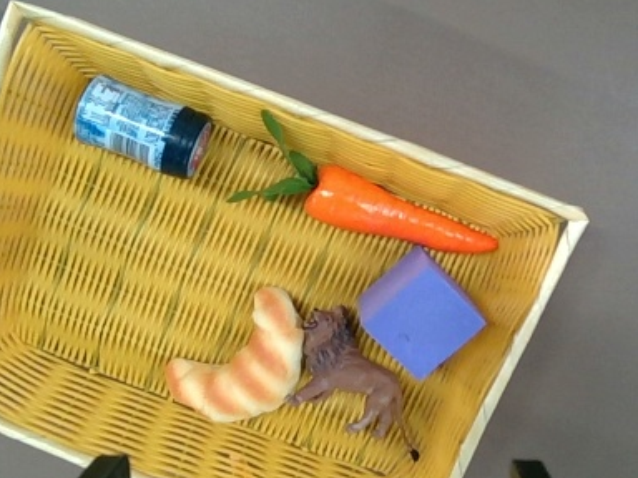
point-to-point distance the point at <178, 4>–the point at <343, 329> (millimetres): 263
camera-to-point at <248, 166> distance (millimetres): 481
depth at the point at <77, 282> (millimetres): 509
